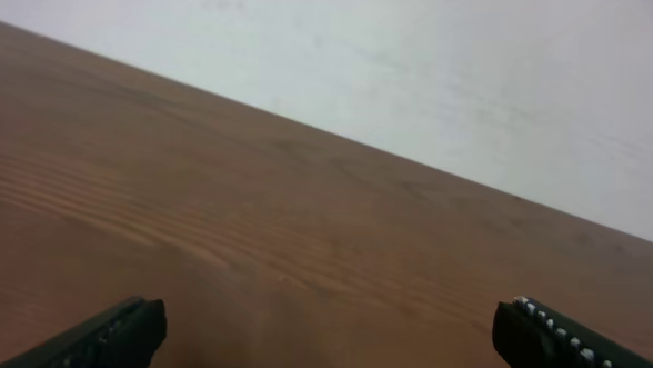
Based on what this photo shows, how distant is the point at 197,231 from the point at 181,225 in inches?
0.63

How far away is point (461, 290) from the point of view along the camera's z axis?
1.258 ft

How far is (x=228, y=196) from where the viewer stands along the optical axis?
383 millimetres

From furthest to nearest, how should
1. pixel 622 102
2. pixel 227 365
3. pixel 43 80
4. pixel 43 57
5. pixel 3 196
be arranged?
pixel 622 102 → pixel 43 57 → pixel 43 80 → pixel 3 196 → pixel 227 365

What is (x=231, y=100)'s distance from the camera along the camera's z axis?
0.568m

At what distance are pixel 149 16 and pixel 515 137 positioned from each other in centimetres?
58.5

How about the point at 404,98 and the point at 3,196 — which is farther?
the point at 404,98

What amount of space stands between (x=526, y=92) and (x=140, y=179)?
21.48 inches

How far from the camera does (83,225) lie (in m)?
0.293

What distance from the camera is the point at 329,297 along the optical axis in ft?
1.039

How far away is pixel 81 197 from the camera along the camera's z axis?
31.7cm

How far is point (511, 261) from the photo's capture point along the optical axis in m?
0.463

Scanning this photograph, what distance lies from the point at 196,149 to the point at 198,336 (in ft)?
0.801

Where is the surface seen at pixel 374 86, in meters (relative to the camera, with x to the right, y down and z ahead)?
(0.073, -0.147, 0.547)

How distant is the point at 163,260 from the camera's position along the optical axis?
0.291m

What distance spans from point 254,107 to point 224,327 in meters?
0.382

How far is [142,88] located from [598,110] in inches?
27.30

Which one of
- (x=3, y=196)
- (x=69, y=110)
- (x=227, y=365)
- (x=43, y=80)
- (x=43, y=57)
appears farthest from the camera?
(x=43, y=57)

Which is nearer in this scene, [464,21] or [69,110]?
[69,110]

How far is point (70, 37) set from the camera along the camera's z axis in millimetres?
525

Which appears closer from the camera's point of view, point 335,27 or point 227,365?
point 227,365

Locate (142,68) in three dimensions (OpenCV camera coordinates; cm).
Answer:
(-27.4, -17.2, 54.3)

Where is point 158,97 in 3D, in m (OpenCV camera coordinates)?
(-0.233, -0.120, 0.505)
